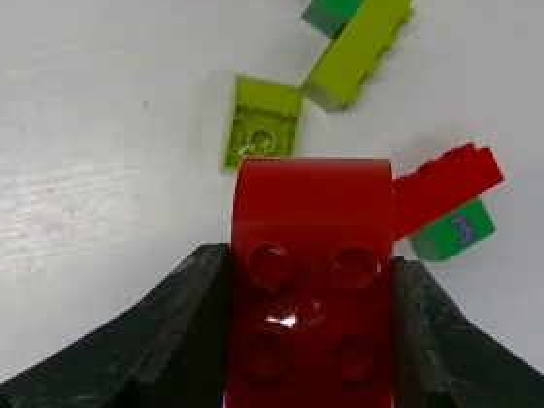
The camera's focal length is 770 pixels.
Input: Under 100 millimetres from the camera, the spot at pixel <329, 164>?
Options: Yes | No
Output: No
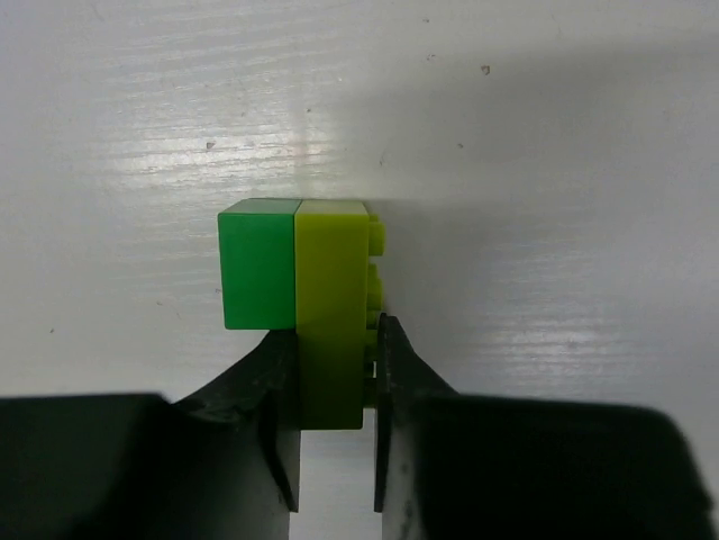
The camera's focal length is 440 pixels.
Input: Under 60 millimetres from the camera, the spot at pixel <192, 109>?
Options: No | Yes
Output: No
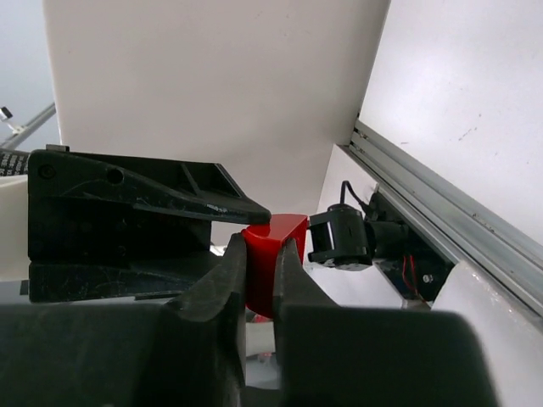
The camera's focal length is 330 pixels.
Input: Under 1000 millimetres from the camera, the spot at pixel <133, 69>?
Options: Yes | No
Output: Yes
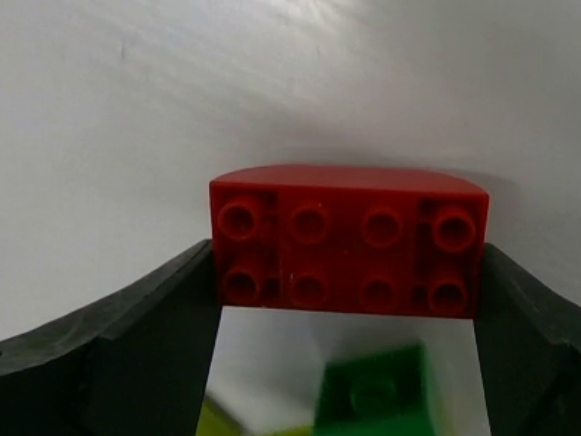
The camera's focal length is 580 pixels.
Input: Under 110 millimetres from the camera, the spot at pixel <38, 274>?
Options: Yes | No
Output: No
